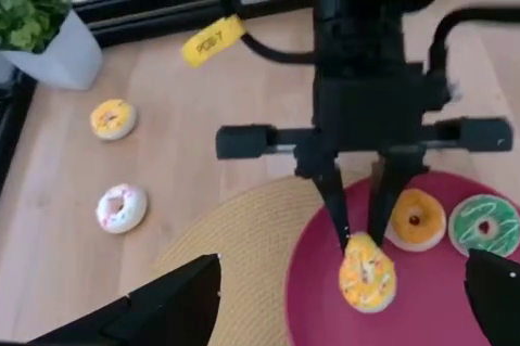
If the pink donut @ (x=122, y=208) and the yellow tag @ (x=213, y=40) were lined up directly in front of the lens without changing how far each is from it, which would stay fully visible, the pink donut @ (x=122, y=208) or the yellow tag @ (x=213, y=40)?
(A) the pink donut
(B) the yellow tag
B
Which of the yellow tag @ (x=213, y=40) or the pink donut @ (x=122, y=208) would a wiper moving downward from the image's top border reach sooner?
(A) the pink donut
(B) the yellow tag
B
If a fog effect that thickens with distance were added to this image, which of the yellow tag @ (x=213, y=40) or the pink donut @ (x=122, y=208) would stay more clearly visible?
(A) the yellow tag
(B) the pink donut
A
Which half of the picture would contain the pink donut @ (x=122, y=208), right or left, after a flip that keeps the top and bottom edges where they are?
(A) right
(B) left
A
Listing the green donut @ (x=483, y=223) and the pink donut @ (x=122, y=208) by position from left to right, someone accidentally reversed the order. Which ended up first, the pink donut @ (x=122, y=208) or the green donut @ (x=483, y=223)?
(A) the green donut
(B) the pink donut
A
If the green donut @ (x=483, y=223) were pushed sideways until it fit snugly against the yellow tag @ (x=213, y=40), which way would it travel in the photo, left or right?
(A) left
(B) right
A
